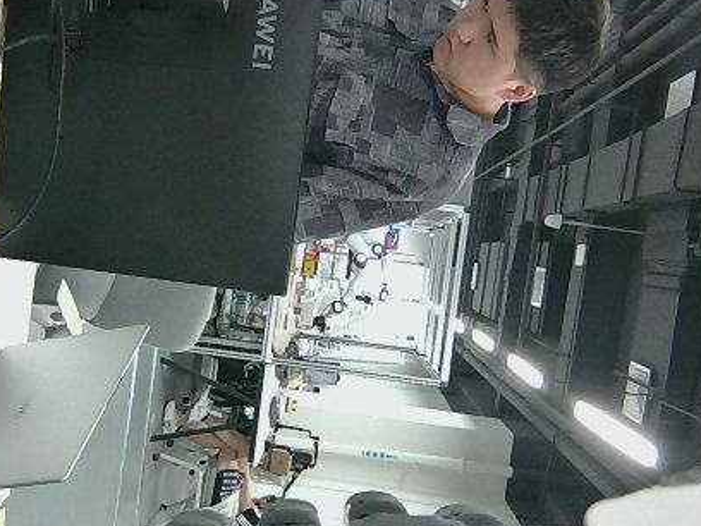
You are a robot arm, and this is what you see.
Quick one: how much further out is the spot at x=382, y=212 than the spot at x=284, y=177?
roughly 15.9 in
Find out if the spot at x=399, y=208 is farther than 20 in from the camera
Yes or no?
yes
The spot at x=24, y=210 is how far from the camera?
roughly 31.5 in
